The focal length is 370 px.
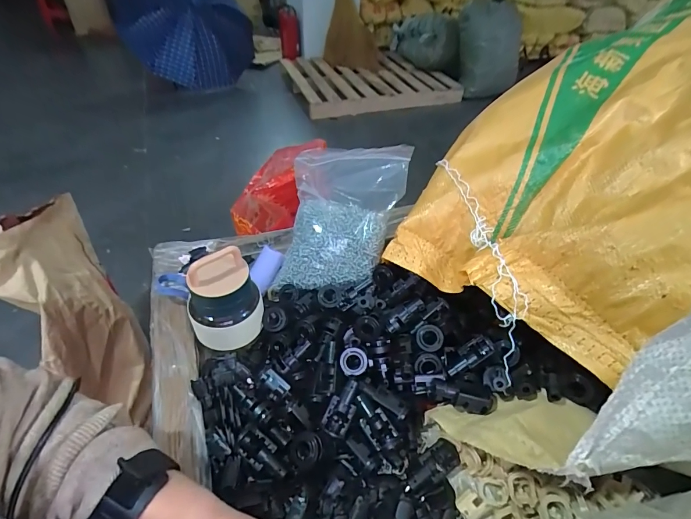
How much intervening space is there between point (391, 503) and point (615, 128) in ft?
1.47

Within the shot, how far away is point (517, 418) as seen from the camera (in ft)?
1.08

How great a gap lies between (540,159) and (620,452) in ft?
0.96

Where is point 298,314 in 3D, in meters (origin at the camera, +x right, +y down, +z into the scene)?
(-0.055, 0.064, 0.427)

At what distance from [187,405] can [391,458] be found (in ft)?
0.68

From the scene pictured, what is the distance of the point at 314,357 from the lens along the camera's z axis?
392mm

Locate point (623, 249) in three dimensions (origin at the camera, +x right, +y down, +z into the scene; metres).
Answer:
(0.253, -0.009, 0.332)

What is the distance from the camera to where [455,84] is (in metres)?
2.55

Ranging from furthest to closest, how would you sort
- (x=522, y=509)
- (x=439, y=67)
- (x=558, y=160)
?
(x=439, y=67) > (x=558, y=160) > (x=522, y=509)

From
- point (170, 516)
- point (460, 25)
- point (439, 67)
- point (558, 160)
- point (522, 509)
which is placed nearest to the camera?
point (170, 516)

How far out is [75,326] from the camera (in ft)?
2.36

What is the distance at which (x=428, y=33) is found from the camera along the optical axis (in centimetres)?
244.3

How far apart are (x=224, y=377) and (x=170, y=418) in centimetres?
6.0

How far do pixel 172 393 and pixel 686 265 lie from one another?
1.607 feet

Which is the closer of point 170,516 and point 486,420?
point 170,516

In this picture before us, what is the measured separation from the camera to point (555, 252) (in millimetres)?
366

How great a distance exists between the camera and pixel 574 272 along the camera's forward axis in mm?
359

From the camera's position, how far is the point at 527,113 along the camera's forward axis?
1.415ft

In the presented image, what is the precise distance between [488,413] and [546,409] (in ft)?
0.17

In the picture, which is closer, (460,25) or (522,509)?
(522,509)

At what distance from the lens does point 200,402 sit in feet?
1.20

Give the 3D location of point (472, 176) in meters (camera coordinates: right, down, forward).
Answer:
(0.150, -0.099, 0.435)

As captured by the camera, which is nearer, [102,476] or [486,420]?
[102,476]
